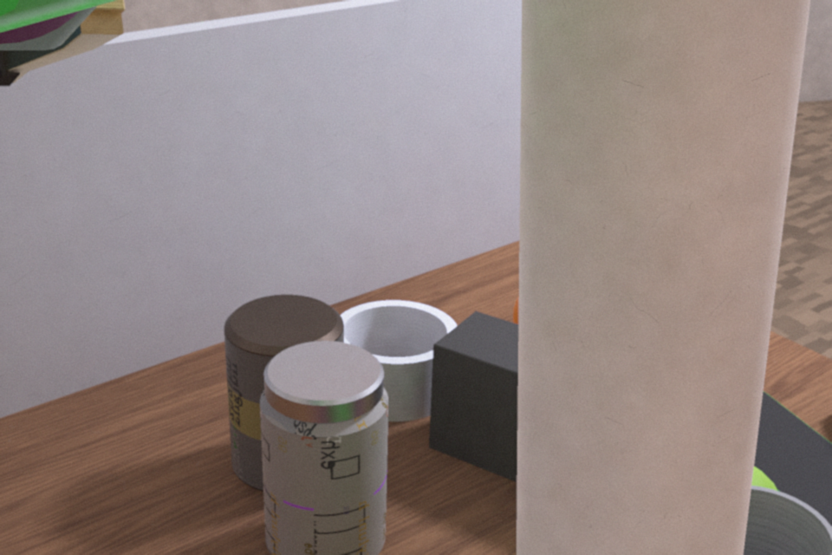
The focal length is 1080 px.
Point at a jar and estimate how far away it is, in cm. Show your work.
Position in the image: (324, 450)
Opposite edges: (262, 447), (386, 447)
Size in the image = 386 - 262 = 124 px
Actual size ≈ 6.9 cm
Distance = focal length × actual size / size in the image = 1080 × 6.9 / 124 = 60.1 cm
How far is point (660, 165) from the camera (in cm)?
29.6
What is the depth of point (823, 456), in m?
0.73
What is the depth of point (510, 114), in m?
0.97
